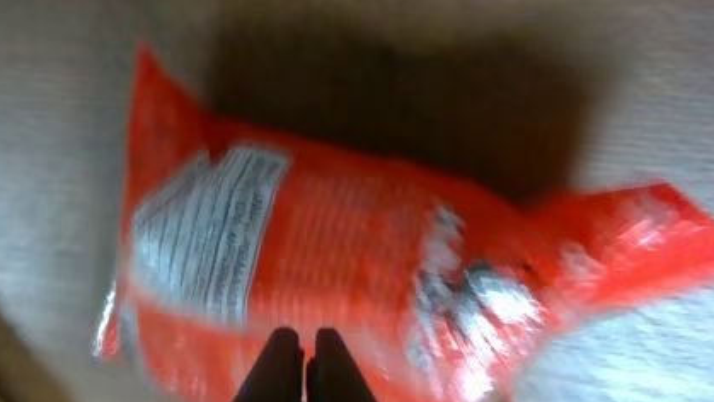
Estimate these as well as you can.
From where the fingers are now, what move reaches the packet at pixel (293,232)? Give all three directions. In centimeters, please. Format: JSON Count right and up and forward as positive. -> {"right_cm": -0.2, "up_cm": 0.7, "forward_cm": 2.9}
